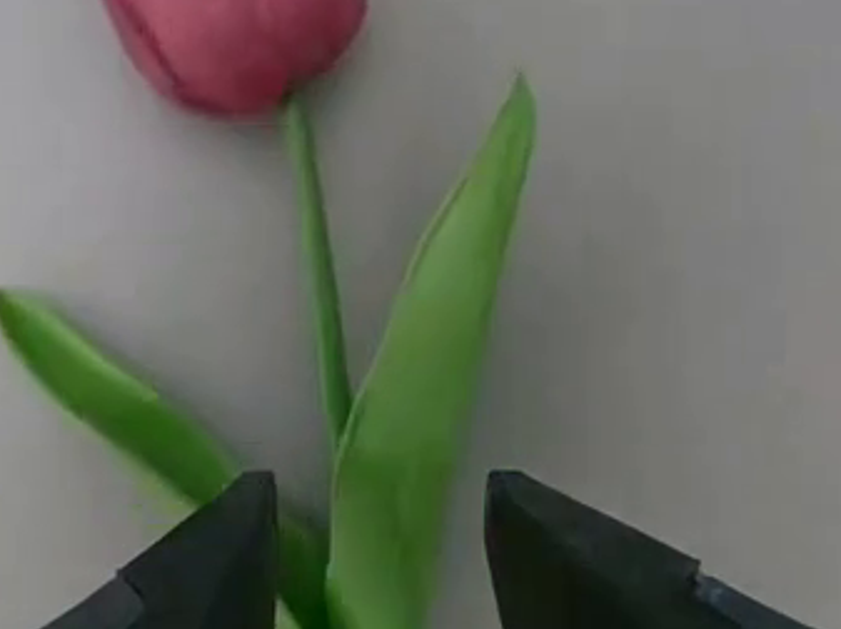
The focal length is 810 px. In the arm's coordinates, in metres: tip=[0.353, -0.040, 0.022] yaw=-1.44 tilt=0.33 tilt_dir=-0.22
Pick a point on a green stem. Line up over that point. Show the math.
Green stem: pixel (320, 300)
Going straight down, the gripper lands at: (369, 508)
Error right in the image ≈ -0.006 m
Error up in the image ≈ 0.031 m
Image right, in the arm's axes = (cos(yaw), sin(yaw)) = (cos(-1.44), sin(-1.44)) = (0.130, -0.991)
Image up, in the arm's axes = (-sin(yaw), cos(yaw)) = (0.991, 0.130)
Move = error right × image right + error up × image up = -0.006 × (0.130, -0.991) + 0.031 × (0.991, 0.130) = (0.030, 0.010) m
Target = tip + move = (0.353, -0.040) + (0.030, 0.010) = (0.383, -0.030) m
Length of the move = √(0.030² + 0.010²) = 0.032 m
Lined up already (within 0.02 m)? 0.032 ≥ 0.02, so no
